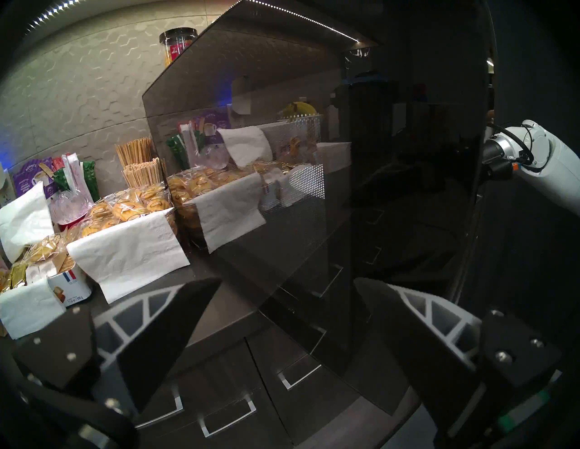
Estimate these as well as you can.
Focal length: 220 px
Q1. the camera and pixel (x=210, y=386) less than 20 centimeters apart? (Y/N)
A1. N

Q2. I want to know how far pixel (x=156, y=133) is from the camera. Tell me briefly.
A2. From the lens, pixel (x=156, y=133) is about 33.3 centimeters away.

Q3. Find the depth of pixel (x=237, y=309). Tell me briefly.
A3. Pixel (x=237, y=309) appears at a camera distance of 30.5 centimeters.

